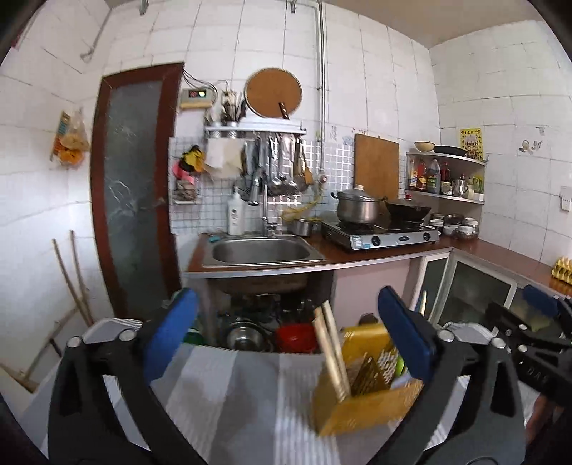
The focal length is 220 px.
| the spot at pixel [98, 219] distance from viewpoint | 111 cm. |
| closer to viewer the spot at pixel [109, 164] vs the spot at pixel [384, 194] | The spot at pixel [109, 164]. |
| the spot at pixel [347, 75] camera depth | 132 cm. |
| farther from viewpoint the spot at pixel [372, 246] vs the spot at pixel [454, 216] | The spot at pixel [454, 216]. |
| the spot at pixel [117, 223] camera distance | 117 cm. |
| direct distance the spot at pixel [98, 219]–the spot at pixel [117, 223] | 17 cm. |
